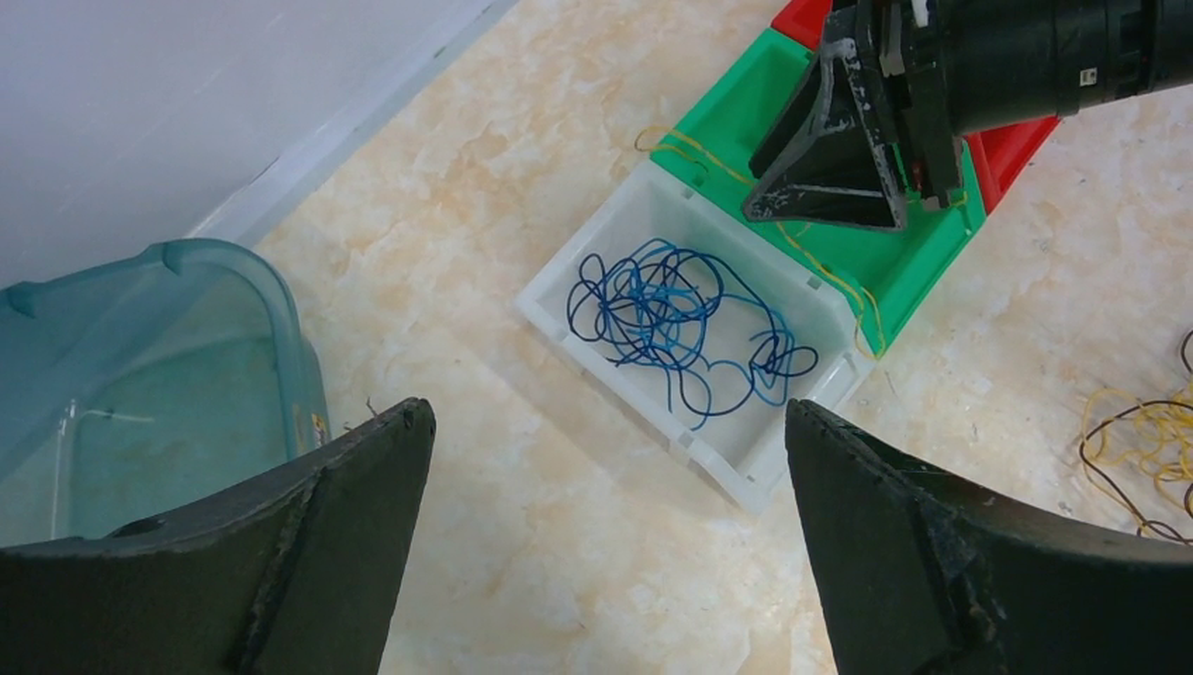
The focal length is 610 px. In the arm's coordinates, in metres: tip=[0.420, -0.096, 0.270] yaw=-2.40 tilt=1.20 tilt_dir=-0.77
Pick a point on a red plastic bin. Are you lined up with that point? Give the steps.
Red plastic bin: pixel (1005, 146)
Spot straight below the gripper: (667, 493)
Error right in the picture ≈ 0.221 m
Error up in the picture ≈ 0.206 m
Picture right, in the arm's axes = (cos(yaw), sin(yaw)) = (cos(-2.40), sin(-2.40)) = (-0.737, -0.675)
Picture up, in the arm's axes = (-sin(yaw), cos(yaw)) = (0.675, -0.737)
Move = error right × picture right + error up × picture up = 0.221 × (-0.737, -0.675) + 0.206 × (0.675, -0.737) = (-0.024, -0.301) m
Goal = tip + move = (0.420, -0.096) + (-0.024, -0.301) = (0.396, -0.397) m
Distance to move = √((-0.024)² + (-0.301)²) = 0.302 m
Lined up (within 0.02 m)? 0.302 ≥ 0.02, so no
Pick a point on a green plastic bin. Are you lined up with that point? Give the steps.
Green plastic bin: pixel (756, 94)
Spot straight below the gripper: (667, 493)
Error right in the picture ≈ 0.070 m
Error up in the picture ≈ 0.254 m
Picture right, in the arm's axes = (cos(yaw), sin(yaw)) = (cos(-2.40), sin(-2.40)) = (-0.737, -0.675)
Picture up, in the arm's axes = (-sin(yaw), cos(yaw)) = (0.675, -0.737)
Move = error right × picture right + error up × picture up = 0.070 × (-0.737, -0.675) + 0.254 × (0.675, -0.737) = (0.120, -0.234) m
Goal = tip + move = (0.420, -0.096) + (0.120, -0.234) = (0.540, -0.330) m
Distance to move = √(0.120² + (-0.234)²) = 0.263 m
Lined up (within 0.02 m)? 0.263 ≥ 0.02, so no
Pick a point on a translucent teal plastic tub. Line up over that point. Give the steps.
Translucent teal plastic tub: pixel (163, 401)
Spot straight below the gripper: (667, 493)
Error right in the picture ≈ -0.355 m
Error up in the picture ≈ 0.067 m
Picture right, in the arm's axes = (cos(yaw), sin(yaw)) = (cos(-2.40), sin(-2.40)) = (-0.737, -0.675)
Picture up, in the arm's axes = (-sin(yaw), cos(yaw)) = (0.675, -0.737)
Move = error right × picture right + error up × picture up = -0.355 × (-0.737, -0.675) + 0.067 × (0.675, -0.737) = (0.307, 0.190) m
Goal = tip + move = (0.420, -0.096) + (0.307, 0.190) = (0.727, 0.094) m
Distance to move = √(0.307² + 0.190²) = 0.361 m
Lined up already (within 0.02 m)? 0.361 ≥ 0.02, so no
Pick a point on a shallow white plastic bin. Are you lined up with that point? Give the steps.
Shallow white plastic bin: pixel (652, 210)
Spot straight below the gripper: (667, 493)
Error right in the picture ≈ 0.000 m
Error up in the picture ≈ 0.164 m
Picture right, in the arm's axes = (cos(yaw), sin(yaw)) = (cos(-2.40), sin(-2.40)) = (-0.737, -0.675)
Picture up, in the arm's axes = (-sin(yaw), cos(yaw)) = (0.675, -0.737)
Move = error right × picture right + error up × picture up = 0.000 × (-0.737, -0.675) + 0.164 × (0.675, -0.737) = (0.111, -0.121) m
Goal = tip + move = (0.420, -0.096) + (0.111, -0.121) = (0.531, -0.217) m
Distance to move = √(0.111² + (-0.121)²) = 0.164 m
Lined up (within 0.02 m)? 0.164 ≥ 0.02, so no
